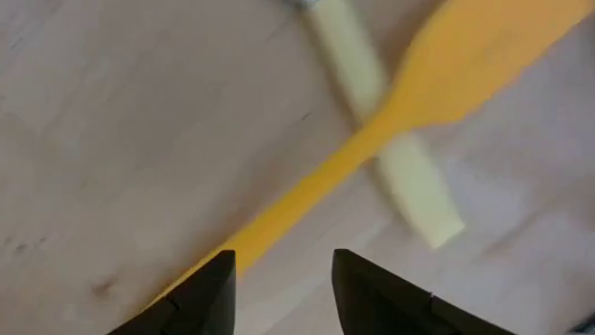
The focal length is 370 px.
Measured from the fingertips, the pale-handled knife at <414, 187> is 80 millimeters away.
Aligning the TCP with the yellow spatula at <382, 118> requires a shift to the right.
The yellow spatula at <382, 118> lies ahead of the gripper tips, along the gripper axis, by 45 millimeters.
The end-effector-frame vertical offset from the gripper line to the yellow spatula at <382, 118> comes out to 36 millimeters up.
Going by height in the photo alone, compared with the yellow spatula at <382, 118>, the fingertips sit lower.
